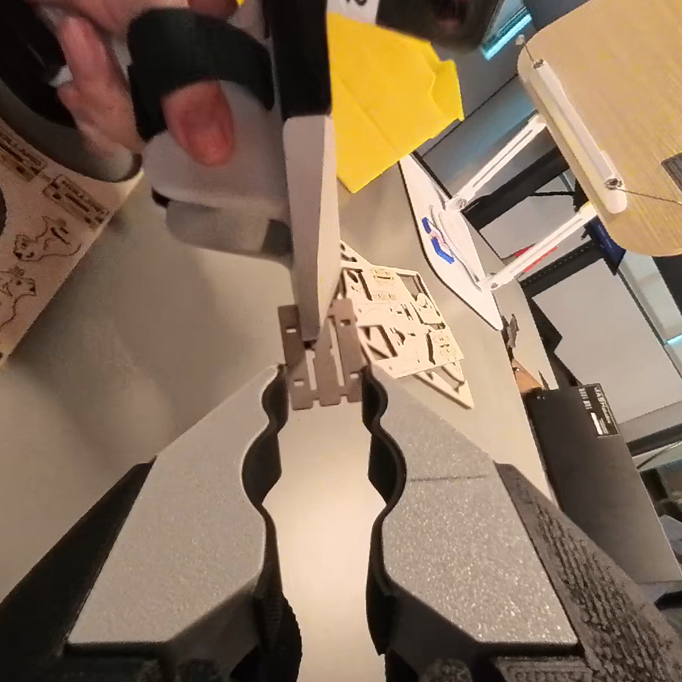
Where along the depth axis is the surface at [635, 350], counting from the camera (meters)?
4.225
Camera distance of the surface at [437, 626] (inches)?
2.4
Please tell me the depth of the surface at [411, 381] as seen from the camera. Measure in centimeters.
34.5
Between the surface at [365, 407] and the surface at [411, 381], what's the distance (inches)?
8.8
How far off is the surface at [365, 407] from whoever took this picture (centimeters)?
12.6
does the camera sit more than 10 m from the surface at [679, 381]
No
